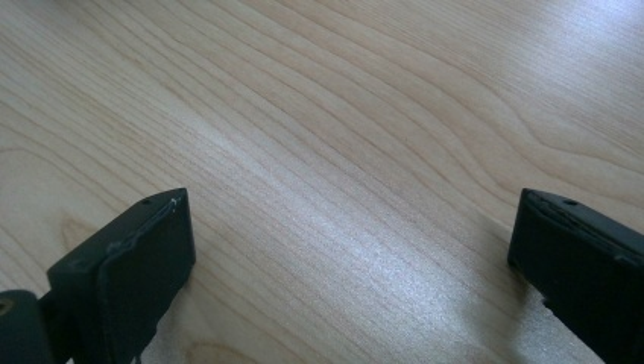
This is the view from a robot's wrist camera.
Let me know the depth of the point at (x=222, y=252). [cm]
9.8 cm.
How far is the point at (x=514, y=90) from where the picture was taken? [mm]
126 mm.
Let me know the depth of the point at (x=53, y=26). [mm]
144 mm.
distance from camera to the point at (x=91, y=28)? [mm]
144 mm.
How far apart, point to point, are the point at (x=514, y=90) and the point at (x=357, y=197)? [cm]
7.7 cm.
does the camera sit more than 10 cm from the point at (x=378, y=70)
Yes.
